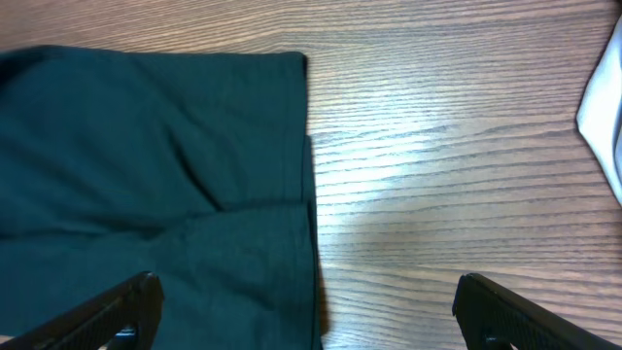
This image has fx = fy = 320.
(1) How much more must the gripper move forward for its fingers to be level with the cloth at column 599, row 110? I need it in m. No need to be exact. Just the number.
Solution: 0.16
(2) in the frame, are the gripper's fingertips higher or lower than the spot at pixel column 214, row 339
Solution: higher
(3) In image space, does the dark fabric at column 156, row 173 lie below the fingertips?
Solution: no
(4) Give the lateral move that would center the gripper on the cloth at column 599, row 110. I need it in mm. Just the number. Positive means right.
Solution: +218
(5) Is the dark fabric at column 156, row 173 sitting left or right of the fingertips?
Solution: left
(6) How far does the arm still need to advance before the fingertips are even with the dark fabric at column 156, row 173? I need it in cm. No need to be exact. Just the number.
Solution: 23
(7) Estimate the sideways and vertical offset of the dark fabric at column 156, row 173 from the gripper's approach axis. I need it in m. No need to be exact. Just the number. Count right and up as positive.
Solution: (-0.16, -0.07)
